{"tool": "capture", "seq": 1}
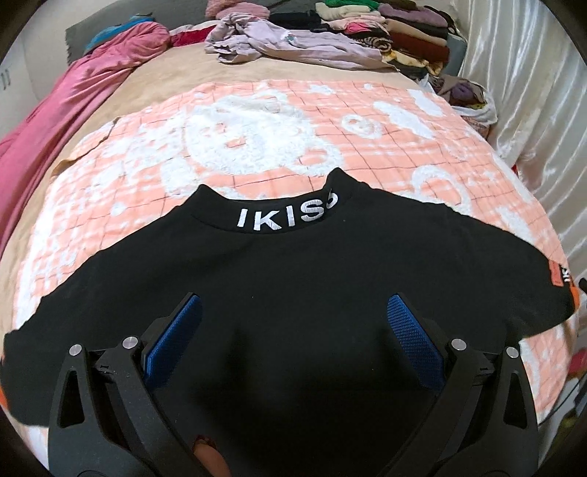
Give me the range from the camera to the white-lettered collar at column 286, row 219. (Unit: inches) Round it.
From where the picture was taken, the white-lettered collar at column 286, row 219 is about 7 in away.
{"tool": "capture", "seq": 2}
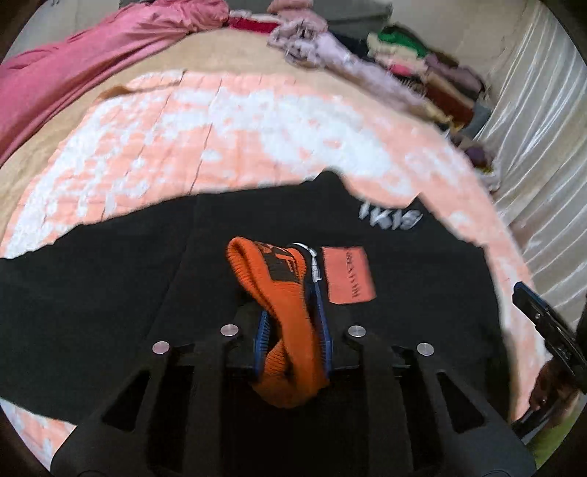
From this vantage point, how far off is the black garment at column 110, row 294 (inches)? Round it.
From where the picture was taken, the black garment at column 110, row 294 is about 4 in away.
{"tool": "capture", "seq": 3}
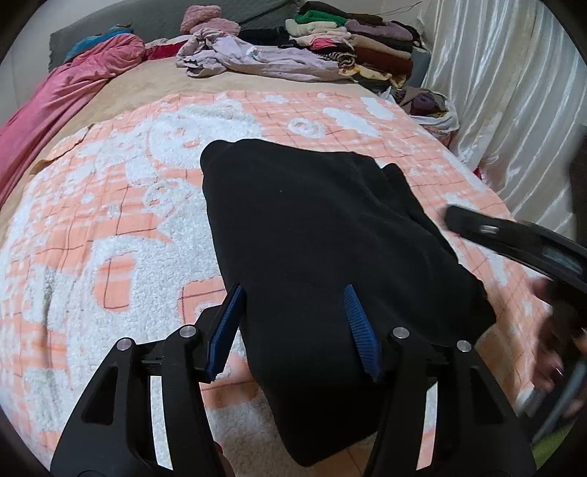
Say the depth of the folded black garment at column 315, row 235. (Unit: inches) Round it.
The distance between the lens and the folded black garment at column 315, row 235 is 6 in.
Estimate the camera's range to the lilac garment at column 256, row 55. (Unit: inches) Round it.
The depth of the lilac garment at column 256, row 55 is 25 in.
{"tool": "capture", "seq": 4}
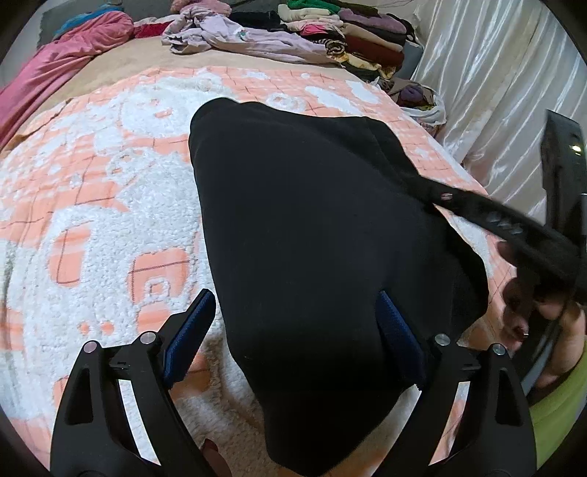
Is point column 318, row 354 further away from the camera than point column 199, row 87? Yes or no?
No.
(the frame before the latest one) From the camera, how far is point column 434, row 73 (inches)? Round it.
The z-distance from the camera to point column 434, row 73 is 45 in.
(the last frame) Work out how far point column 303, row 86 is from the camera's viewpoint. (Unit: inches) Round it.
The photo places point column 303, row 86 at a depth of 16 in.
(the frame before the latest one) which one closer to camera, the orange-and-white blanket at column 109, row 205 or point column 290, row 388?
Between the orange-and-white blanket at column 109, row 205 and point column 290, row 388, the one more in the foreground is point column 290, row 388.
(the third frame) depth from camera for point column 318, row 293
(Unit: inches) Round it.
The range from the camera to point column 318, row 293 is 5 in.
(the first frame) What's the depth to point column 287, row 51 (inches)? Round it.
Point column 287, row 51 lies at roughly 20 in from the camera.
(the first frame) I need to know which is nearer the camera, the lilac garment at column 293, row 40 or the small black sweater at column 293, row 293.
Of the small black sweater at column 293, row 293 and the lilac garment at column 293, row 40, the one nearer the lens is the small black sweater.
